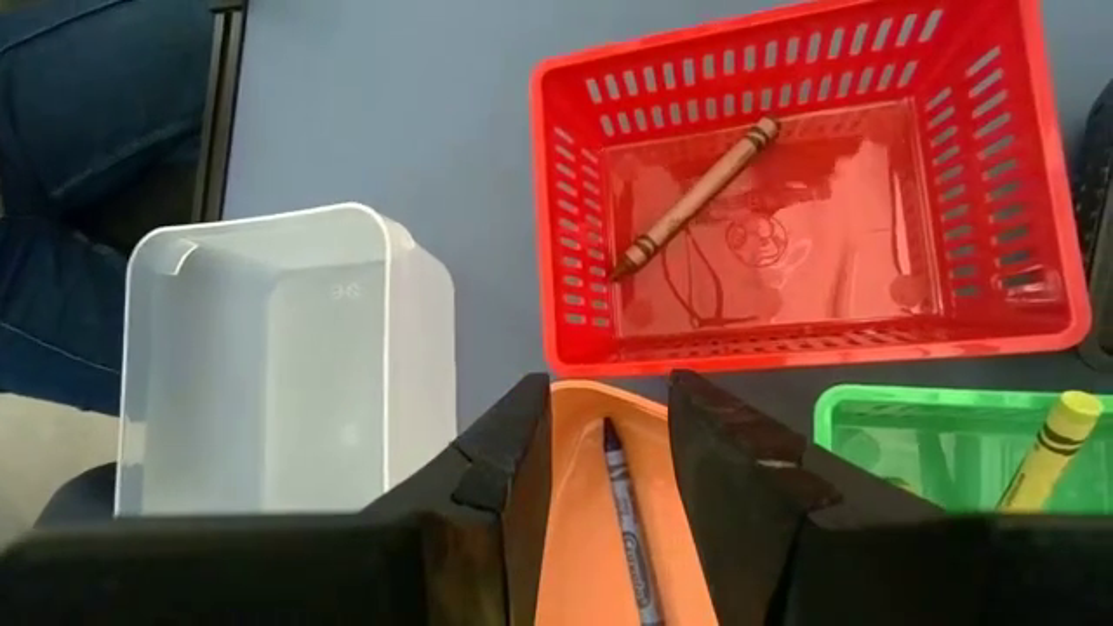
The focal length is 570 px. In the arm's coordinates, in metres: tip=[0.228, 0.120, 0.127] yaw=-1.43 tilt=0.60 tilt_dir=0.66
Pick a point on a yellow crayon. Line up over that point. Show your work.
Yellow crayon: at (1075, 411)
Where the gripper would land: (681, 399)
Error right in the picture ≈ 0.102 m
Error up in the picture ≈ -0.002 m
Picture right, in the arm's axes = (cos(yaw), sin(yaw)) = (cos(-1.43), sin(-1.43)) = (0.140, -0.990)
Picture up, in the arm's axes = (-sin(yaw), cos(yaw)) = (0.990, 0.140)
Move = error right × picture right + error up × picture up = 0.102 × (0.140, -0.990) + (-0.002) × (0.990, 0.140) = (0.012, -0.101) m
Goal = tip + move = (0.228, 0.120) + (0.012, -0.101) = (0.240, 0.019) m
Distance to move = √(0.012² + (-0.101)²) = 0.102 m
Already lined up (within 0.02 m)? 0.102 ≥ 0.02, so no
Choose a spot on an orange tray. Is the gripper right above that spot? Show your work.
Orange tray: at (585, 597)
Where the gripper would land: (681, 399)
Error right in the picture ≈ -0.041 m
Error up in the picture ≈ -0.080 m
Picture right, in the arm's axes = (cos(yaw), sin(yaw)) = (cos(-1.43), sin(-1.43)) = (0.140, -0.990)
Picture up, in the arm's axes = (-sin(yaw), cos(yaw)) = (0.990, 0.140)
Move = error right × picture right + error up × picture up = -0.041 × (0.140, -0.990) + (-0.080) × (0.990, 0.140) = (-0.085, 0.029) m
Goal = tip + move = (0.228, 0.120) + (-0.085, 0.029) = (0.143, 0.149) m
Distance to move = √((-0.085)² + 0.029²) = 0.090 m
Lined up (within 0.02 m)? 0.090 ≥ 0.02, so no
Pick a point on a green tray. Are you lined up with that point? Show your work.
Green tray: at (941, 440)
Where the gripper would land: (681, 399)
Error right in the picture ≈ 0.091 m
Error up in the picture ≈ -0.015 m
Picture right, in the arm's axes = (cos(yaw), sin(yaw)) = (cos(-1.43), sin(-1.43)) = (0.140, -0.990)
Picture up, in the arm's axes = (-sin(yaw), cos(yaw)) = (0.990, 0.140)
Move = error right × picture right + error up × picture up = 0.091 × (0.140, -0.990) + (-0.015) × (0.990, 0.140) = (-0.002, -0.092) m
Goal = tip + move = (0.228, 0.120) + (-0.002, -0.092) = (0.226, 0.028) m
Distance to move = √((-0.002)² + (-0.092)²) = 0.092 m
Lined up (within 0.02 m)? 0.092 ≥ 0.02, so no
